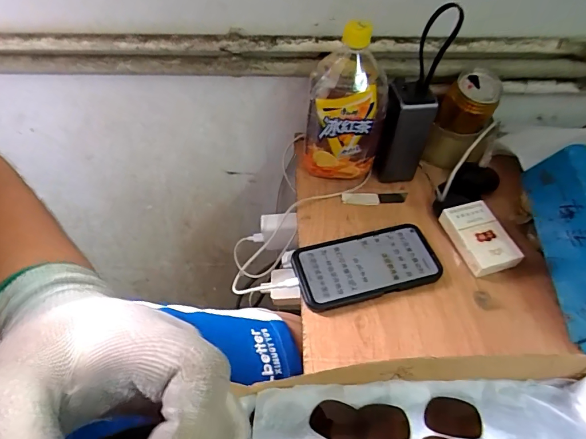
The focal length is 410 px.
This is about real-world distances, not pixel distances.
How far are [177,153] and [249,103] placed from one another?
0.181 m

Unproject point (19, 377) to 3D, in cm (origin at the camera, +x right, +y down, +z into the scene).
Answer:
(-10.0, 5.8, 14.9)

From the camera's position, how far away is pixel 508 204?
0.545 m

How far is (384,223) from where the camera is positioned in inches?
20.63

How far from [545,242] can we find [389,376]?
9.73 inches

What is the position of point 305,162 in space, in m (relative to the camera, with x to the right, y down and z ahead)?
(0.017, -0.079, 0.558)

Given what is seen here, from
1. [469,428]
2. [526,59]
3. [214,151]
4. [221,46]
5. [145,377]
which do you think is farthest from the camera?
[214,151]

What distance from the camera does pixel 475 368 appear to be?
0.355 metres

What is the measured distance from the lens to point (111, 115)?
24.64 inches

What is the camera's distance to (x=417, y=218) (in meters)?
0.530

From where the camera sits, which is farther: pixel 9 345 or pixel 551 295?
pixel 551 295

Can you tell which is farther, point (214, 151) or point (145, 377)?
point (214, 151)

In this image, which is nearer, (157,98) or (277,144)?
(157,98)

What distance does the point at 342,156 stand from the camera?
1.762 ft

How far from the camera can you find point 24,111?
613mm

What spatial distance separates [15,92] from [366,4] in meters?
0.512

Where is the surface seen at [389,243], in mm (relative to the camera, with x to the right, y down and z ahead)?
(118, 29, 495)

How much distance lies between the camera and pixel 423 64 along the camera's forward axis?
56.6 cm

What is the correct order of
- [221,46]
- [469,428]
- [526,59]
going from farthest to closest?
[526,59] → [221,46] → [469,428]

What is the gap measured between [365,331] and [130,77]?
44.7cm

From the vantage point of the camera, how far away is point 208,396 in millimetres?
138

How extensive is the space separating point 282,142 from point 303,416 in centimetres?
42.2

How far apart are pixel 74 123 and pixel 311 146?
38.0cm
